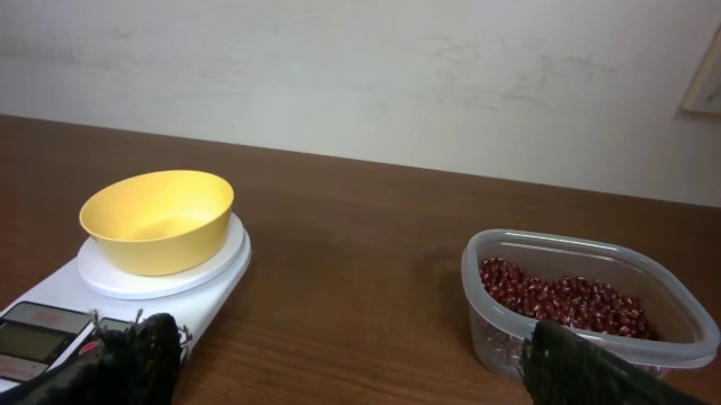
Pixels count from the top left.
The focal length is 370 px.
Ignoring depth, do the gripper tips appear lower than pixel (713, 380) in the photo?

No

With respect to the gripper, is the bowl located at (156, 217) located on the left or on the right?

Left

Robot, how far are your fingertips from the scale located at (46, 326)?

0.298 meters

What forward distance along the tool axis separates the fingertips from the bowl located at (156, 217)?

0.247 meters

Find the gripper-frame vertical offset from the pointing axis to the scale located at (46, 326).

0.127 meters down

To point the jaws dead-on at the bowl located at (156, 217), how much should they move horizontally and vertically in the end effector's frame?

0.201 meters left and 0.092 meters down

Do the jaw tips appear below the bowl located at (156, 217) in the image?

Yes

